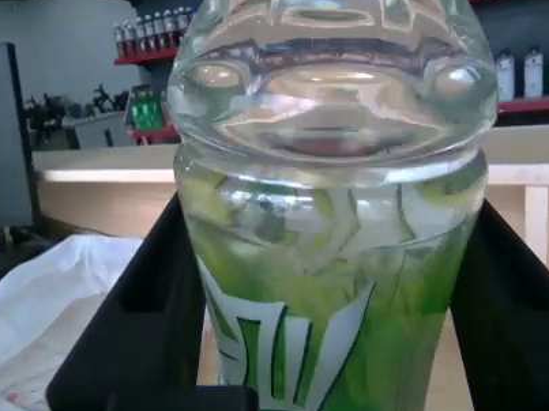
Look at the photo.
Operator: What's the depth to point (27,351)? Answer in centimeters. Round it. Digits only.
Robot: 53
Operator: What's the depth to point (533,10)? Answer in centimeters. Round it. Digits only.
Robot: 167
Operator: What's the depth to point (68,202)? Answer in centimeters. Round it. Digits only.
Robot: 90
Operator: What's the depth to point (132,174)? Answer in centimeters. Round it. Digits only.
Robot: 62
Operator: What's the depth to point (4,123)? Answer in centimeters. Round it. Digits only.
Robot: 69
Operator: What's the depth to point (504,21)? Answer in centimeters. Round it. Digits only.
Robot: 174
